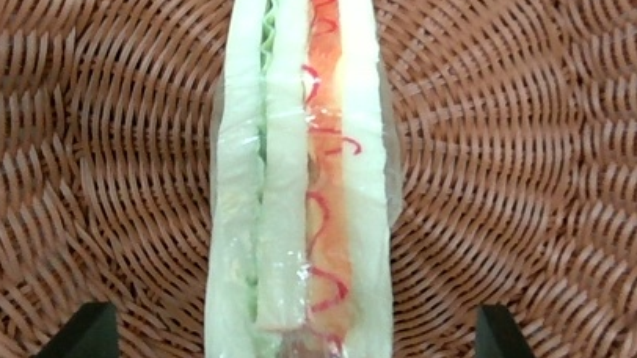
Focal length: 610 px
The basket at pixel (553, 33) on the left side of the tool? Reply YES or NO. NO.
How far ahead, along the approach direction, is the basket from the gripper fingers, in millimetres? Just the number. 103
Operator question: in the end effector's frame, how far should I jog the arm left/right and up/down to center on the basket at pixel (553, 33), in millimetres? right 99 and up 72
